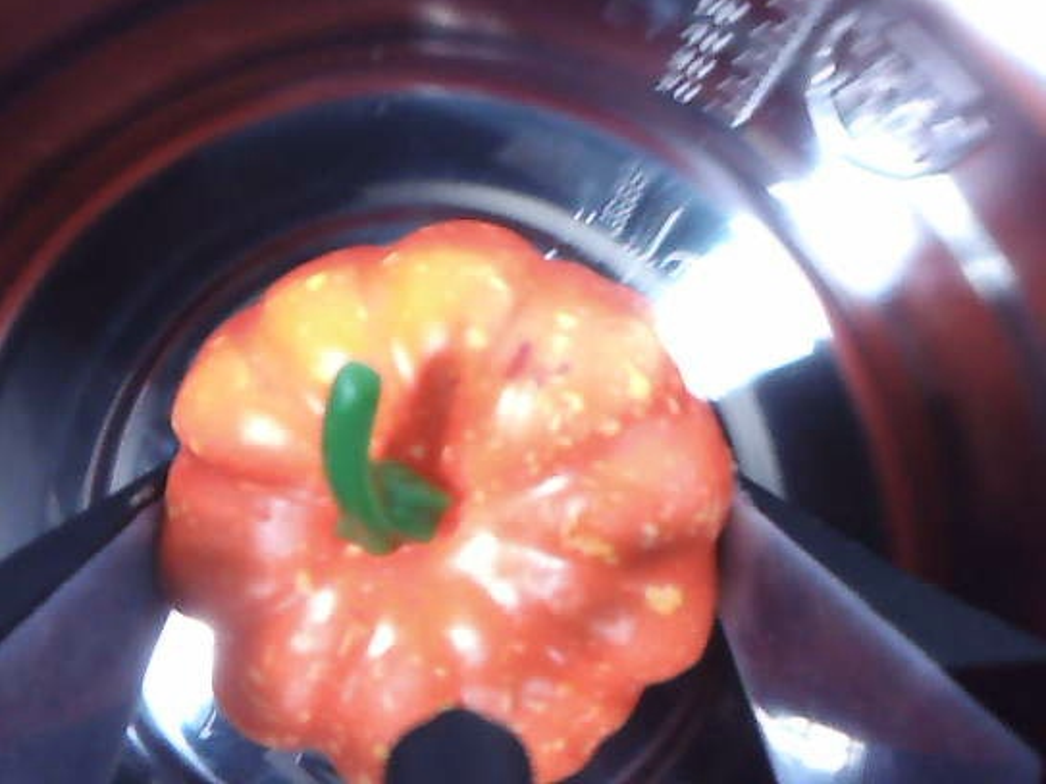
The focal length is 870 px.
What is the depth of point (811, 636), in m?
0.106
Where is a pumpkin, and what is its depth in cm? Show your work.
Pixel: (469, 515)
Edges: (166, 502), (729, 502)
Size in pixels = 729 − 166 = 563 px
Real size ≈ 7.6 cm
Depth = focal length × real size / size in pixels = 870 × 7.6 / 563 = 11.7 cm
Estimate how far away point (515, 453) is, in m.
0.109
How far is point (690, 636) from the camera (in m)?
0.114
